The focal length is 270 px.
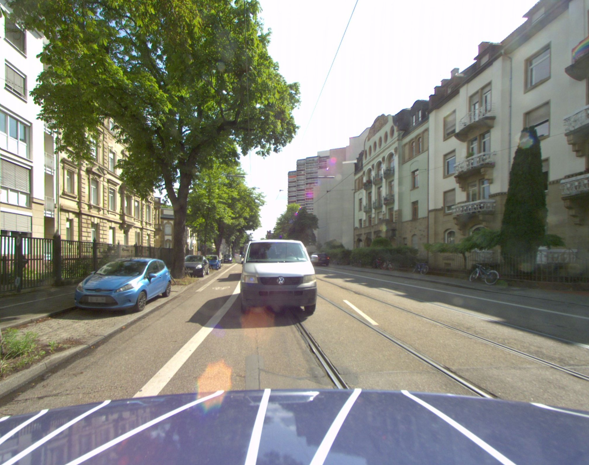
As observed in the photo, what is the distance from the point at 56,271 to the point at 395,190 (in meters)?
33.9

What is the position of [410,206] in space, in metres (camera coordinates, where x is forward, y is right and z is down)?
(32.27, 12.94, -2.74)

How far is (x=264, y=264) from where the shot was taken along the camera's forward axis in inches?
312

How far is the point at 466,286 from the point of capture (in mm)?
14130

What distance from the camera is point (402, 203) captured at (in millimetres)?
33767

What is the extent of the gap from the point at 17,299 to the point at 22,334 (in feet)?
14.7

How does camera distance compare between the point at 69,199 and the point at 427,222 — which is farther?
the point at 427,222

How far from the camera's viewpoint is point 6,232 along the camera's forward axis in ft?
44.6

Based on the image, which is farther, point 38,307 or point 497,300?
point 497,300

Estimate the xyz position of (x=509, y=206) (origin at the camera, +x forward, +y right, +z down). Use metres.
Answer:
(14.33, 10.32, -1.17)

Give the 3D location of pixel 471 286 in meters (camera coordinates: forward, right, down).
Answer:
(13.93, 8.61, 2.75)

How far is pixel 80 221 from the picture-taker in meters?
20.0

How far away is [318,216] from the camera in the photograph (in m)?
77.2

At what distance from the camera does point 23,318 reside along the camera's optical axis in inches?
224

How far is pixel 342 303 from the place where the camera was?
8.89m

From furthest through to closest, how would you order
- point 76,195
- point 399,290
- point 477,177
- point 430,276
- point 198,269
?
point 477,177, point 76,195, point 430,276, point 198,269, point 399,290

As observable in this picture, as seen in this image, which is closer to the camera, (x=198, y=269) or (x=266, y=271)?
(x=266, y=271)

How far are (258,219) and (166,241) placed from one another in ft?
65.7

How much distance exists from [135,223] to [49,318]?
28079 millimetres

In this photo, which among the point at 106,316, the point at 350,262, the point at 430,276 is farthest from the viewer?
the point at 350,262

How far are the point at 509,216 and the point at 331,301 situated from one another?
1079 cm

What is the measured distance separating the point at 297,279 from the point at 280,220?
69148 millimetres

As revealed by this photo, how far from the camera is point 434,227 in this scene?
1096 inches
